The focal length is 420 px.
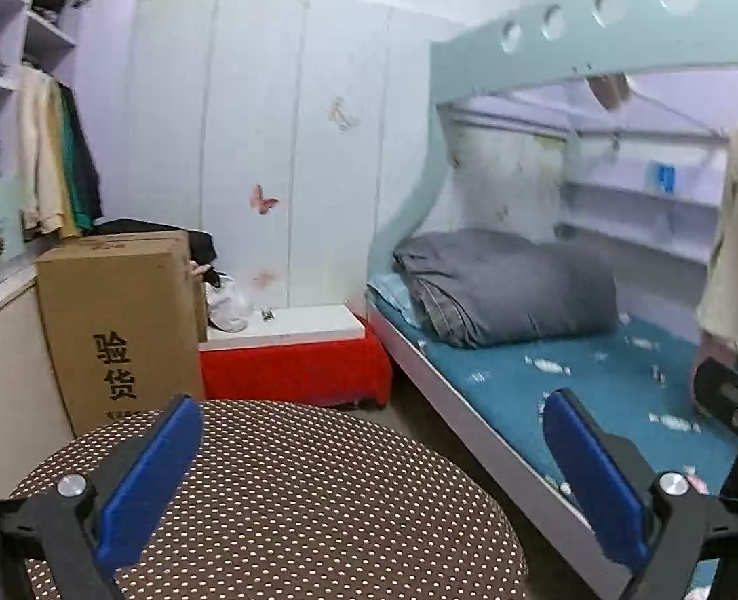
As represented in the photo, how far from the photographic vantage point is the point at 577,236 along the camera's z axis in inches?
85.19

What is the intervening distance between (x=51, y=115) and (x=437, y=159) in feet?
5.485

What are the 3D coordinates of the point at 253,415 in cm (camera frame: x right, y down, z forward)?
(-16.7, 16.8, 57.3)

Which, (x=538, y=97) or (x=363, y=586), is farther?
(x=538, y=97)

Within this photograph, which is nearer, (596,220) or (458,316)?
(458,316)

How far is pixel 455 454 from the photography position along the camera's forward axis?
5.059 feet

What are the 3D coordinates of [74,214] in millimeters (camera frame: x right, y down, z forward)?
(-976, -269, 1106)

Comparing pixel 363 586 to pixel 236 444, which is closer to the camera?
pixel 363 586

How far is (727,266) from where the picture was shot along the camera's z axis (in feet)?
2.386

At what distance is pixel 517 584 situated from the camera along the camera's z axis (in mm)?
307

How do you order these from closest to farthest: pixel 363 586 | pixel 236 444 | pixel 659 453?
1. pixel 363 586
2. pixel 236 444
3. pixel 659 453

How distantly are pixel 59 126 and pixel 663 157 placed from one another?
2.484 metres

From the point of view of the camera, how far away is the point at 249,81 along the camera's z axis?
5.125 ft

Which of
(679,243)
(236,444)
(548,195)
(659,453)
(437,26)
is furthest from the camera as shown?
(548,195)

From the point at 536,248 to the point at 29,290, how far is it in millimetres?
1896

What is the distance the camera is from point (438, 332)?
145.6 cm

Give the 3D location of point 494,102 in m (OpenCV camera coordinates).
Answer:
(0.634, -0.987, 1.867)

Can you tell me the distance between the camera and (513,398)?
115.8 centimetres

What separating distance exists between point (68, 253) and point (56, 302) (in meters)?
0.145

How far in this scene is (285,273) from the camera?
1.879 meters

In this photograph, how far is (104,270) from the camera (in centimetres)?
96.6

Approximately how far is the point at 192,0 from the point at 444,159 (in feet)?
4.655

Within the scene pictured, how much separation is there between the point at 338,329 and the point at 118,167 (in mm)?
1161
